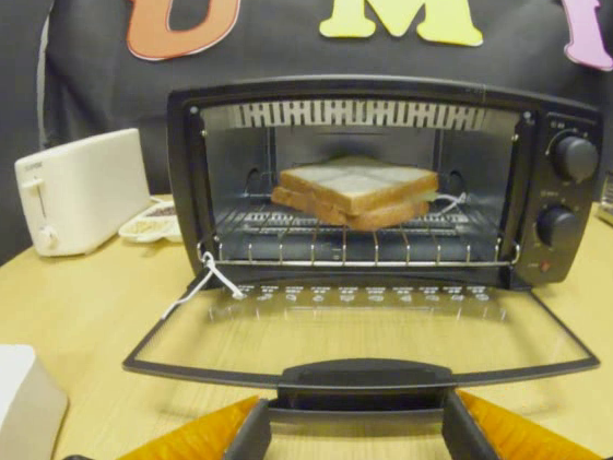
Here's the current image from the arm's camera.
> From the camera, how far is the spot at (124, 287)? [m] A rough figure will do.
0.32m
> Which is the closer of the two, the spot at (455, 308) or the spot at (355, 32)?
the spot at (455, 308)
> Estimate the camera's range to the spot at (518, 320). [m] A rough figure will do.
0.23m
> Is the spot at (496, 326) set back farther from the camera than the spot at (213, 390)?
yes
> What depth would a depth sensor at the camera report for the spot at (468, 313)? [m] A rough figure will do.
0.25m
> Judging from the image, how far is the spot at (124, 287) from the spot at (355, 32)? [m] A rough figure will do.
0.68m
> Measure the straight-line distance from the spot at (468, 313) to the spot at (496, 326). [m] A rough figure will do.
0.03m
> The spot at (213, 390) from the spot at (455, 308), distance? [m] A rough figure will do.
0.20m
